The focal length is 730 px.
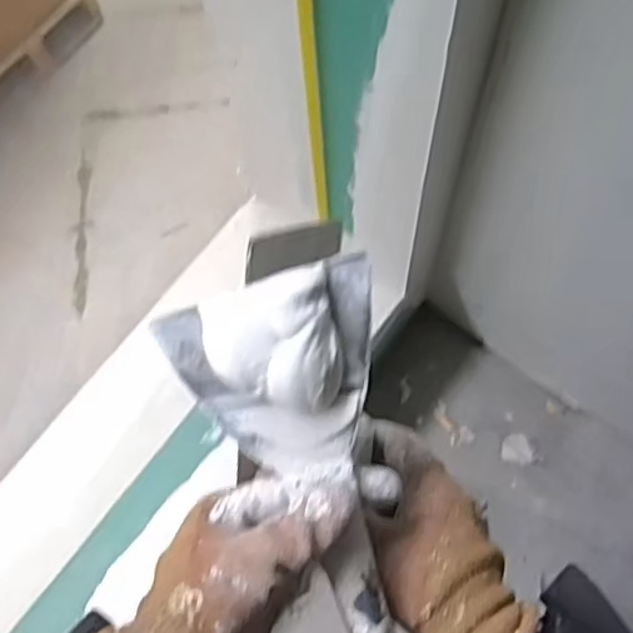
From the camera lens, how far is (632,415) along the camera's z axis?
4.985ft

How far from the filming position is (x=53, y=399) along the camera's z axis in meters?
1.692

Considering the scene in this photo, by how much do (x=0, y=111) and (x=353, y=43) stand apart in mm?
1389

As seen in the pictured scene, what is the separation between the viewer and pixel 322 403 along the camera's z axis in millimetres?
378

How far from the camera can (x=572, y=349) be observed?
155.7 cm

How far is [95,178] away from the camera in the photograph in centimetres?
185.2

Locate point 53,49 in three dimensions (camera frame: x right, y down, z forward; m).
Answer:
(-0.693, -0.703, 1.977)

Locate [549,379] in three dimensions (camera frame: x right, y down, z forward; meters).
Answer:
(0.512, 0.139, 1.581)

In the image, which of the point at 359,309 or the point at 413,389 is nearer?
the point at 359,309

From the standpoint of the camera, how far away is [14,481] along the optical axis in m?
1.277

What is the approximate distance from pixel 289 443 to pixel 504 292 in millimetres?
1266

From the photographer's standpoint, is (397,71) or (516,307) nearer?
(397,71)

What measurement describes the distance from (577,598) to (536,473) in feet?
3.917

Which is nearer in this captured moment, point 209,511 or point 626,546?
point 209,511

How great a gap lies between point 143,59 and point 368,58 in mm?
1269

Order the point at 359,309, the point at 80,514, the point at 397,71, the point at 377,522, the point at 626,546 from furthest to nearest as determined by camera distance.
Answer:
the point at 626,546, the point at 80,514, the point at 397,71, the point at 377,522, the point at 359,309

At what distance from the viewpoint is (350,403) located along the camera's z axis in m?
0.386

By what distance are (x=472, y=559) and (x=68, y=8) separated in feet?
6.429

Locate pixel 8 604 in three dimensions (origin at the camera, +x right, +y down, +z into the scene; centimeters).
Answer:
(-51.2, 48.0, 122.5)

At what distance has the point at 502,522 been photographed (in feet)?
5.030

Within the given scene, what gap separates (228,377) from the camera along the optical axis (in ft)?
1.258

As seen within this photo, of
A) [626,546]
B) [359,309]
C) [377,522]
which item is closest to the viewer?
[359,309]

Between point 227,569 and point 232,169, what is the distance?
1.558 m
